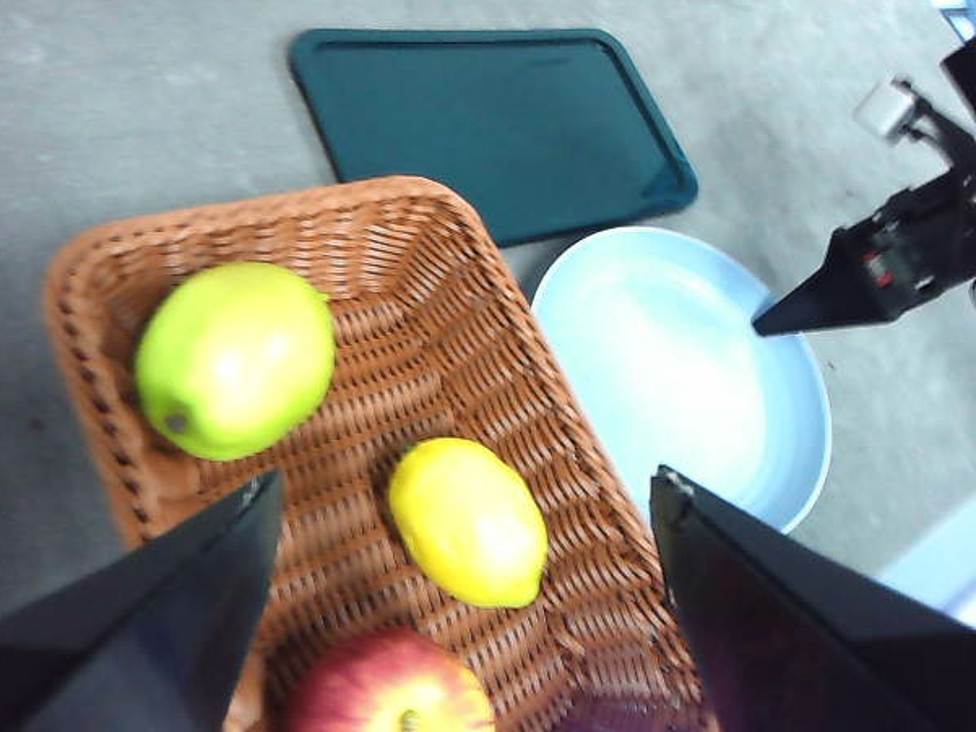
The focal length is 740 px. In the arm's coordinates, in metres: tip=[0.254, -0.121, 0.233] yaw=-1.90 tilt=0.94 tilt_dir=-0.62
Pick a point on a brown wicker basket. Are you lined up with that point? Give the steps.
Brown wicker basket: pixel (423, 260)
Where the gripper would land if lowered vertically: (275, 672)
Offset right in the image ≈ 0.046 m
Offset up in the image ≈ 0.195 m
Image right, in the arm's axes = (cos(yaw), sin(yaw)) = (cos(-1.90), sin(-1.90)) = (-0.323, -0.946)
Image up, in the arm's axes = (-sin(yaw), cos(yaw)) = (0.946, -0.323)
Move = offset right · image right + offset up · image up = 0.046 · (-0.323, -0.946) + 0.195 · (0.946, -0.323) = (0.170, -0.107) m
New position = tip + move = (0.254, -0.121) + (0.170, -0.107) = (0.424, -0.228) m
Distance to move = √(0.170² + (-0.107)²) = 0.201 m
Lined up (within 0.02 m)? 0.201 ≥ 0.02, so no
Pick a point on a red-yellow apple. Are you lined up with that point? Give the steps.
Red-yellow apple: pixel (392, 684)
Where the gripper would land if lowered vertically: (275, 672)
Offset right in the image ≈ 0.036 m
Offset up in the image ≈ -0.008 m
Image right, in the arm's axes = (cos(yaw), sin(yaw)) = (cos(-1.90), sin(-1.90)) = (-0.323, -0.946)
Image up, in the arm's axes = (-sin(yaw), cos(yaw)) = (0.946, -0.323)
Move = offset right · image right + offset up · image up = 0.036 · (-0.323, -0.946) + (-0.008) · (0.946, -0.323) = (-0.019, -0.031) m
New position = tip + move = (0.254, -0.121) + (-0.019, -0.031) = (0.235, -0.152) m
Distance to move = √((-0.019)² + (-0.031)²) = 0.036 m
Lined up (within 0.02 m)? 0.036 ≥ 0.02, so no
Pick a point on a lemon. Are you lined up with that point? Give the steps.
Lemon: pixel (468, 520)
Where the gripper would land if lowered vertically: (275, 672)
Offset right in the image ≈ 0.063 m
Offset up in the image ≈ 0.052 m
Image right, in the arm's axes = (cos(yaw), sin(yaw)) = (cos(-1.90), sin(-1.90)) = (-0.323, -0.946)
Image up, in the arm's axes = (-sin(yaw), cos(yaw)) = (0.946, -0.323)
Move = offset right · image right + offset up · image up = 0.063 · (-0.323, -0.946) + 0.052 · (0.946, -0.323) = (0.029, -0.076) m
New position = tip + move = (0.254, -0.121) + (0.029, -0.076) = (0.283, -0.197) m
Distance to move = √(0.029² + (-0.076)²) = 0.081 m
Lined up (within 0.02 m)? 0.081 ≥ 0.02, so no
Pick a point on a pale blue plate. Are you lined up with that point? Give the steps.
Pale blue plate: pixel (668, 357)
Where the gripper would land if lowered vertically: (275, 672)
Offset right in the image ≈ 0.222 m
Offset up in the image ≈ 0.190 m
Image right, in the arm's axes = (cos(yaw), sin(yaw)) = (cos(-1.90), sin(-1.90)) = (-0.323, -0.946)
Image up, in the arm's axes = (-sin(yaw), cos(yaw)) = (0.946, -0.323)
Move = offset right · image right + offset up · image up = 0.222 · (-0.323, -0.946) + 0.190 · (0.946, -0.323) = (0.108, -0.271) m
New position = tip + move = (0.254, -0.121) + (0.108, -0.271) = (0.362, -0.392) m
Distance to move = √(0.108² + (-0.271)²) = 0.292 m
Lined up (within 0.02 m)? 0.292 ≥ 0.02, so no
